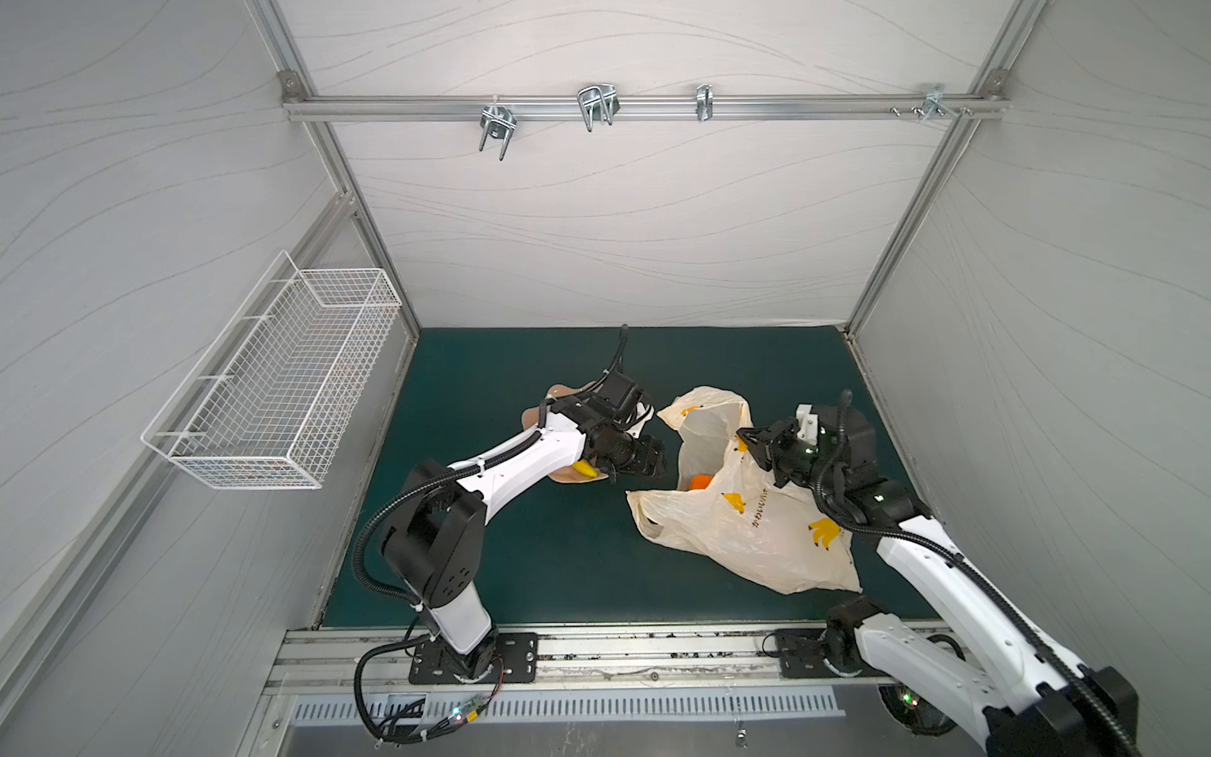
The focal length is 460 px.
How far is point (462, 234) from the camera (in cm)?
105.3
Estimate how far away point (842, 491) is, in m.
0.59
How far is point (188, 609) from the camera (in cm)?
60.1
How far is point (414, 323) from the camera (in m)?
1.23
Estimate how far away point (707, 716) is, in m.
0.71
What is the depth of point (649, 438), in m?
0.77
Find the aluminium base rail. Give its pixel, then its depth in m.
(311, 658), 0.766 m
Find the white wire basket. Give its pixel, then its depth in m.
(274, 397), 0.702 m
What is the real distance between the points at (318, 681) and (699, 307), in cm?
106.8
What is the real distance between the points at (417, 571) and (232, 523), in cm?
43.0
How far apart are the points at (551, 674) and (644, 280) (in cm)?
85.8
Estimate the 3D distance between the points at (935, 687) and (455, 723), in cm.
64.6
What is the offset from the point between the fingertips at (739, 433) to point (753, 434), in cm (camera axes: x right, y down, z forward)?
1.8, -0.2, -2.1
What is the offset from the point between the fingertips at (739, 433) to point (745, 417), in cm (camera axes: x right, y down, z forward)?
1.2, -2.7, 0.3
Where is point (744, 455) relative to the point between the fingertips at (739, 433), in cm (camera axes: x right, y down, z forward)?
-0.2, 3.0, -3.8
